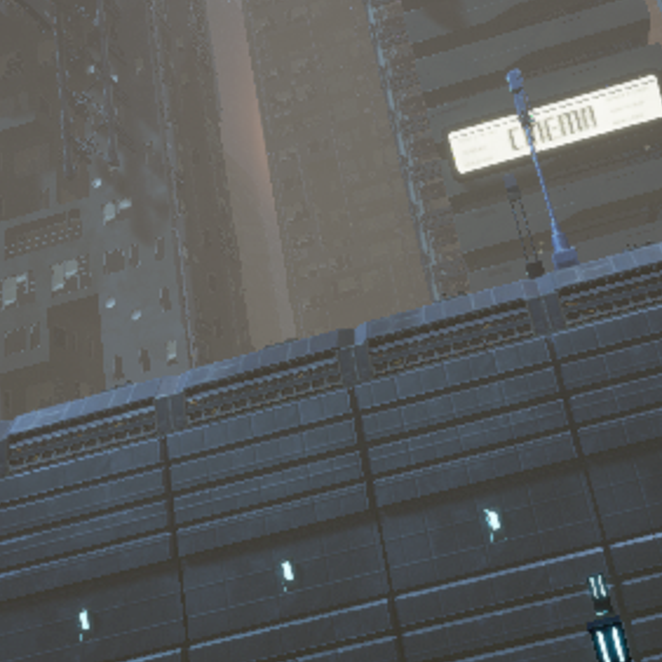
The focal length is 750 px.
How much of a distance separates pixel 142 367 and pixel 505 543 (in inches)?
1029

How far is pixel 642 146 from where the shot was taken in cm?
3434

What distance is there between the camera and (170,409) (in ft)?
81.3

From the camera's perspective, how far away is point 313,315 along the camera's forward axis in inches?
2627

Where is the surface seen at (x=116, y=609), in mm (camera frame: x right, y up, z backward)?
(-5883, -7958, -23482)

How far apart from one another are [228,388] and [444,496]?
763 centimetres

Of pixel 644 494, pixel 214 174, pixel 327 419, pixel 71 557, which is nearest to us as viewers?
pixel 644 494

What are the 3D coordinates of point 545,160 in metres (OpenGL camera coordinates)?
(10.40, 8.19, -34.47)

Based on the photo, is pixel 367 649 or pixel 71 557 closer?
pixel 367 649

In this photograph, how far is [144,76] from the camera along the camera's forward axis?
46.5 metres

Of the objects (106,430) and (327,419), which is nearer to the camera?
(327,419)

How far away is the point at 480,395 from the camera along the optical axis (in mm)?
21250

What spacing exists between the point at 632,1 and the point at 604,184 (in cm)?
1011

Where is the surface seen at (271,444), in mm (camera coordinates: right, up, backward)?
(-1543, -3308, -22940)

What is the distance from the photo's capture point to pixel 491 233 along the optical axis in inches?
1356

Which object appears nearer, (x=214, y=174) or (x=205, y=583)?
(x=205, y=583)

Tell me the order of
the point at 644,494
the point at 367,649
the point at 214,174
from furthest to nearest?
the point at 214,174 > the point at 367,649 > the point at 644,494

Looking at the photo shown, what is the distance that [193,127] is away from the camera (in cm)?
5203

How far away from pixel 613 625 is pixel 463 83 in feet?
111

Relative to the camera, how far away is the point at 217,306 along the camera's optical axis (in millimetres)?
48116

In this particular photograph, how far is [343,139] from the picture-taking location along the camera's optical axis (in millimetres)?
70279

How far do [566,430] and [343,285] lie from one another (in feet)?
149

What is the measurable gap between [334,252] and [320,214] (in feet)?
19.6
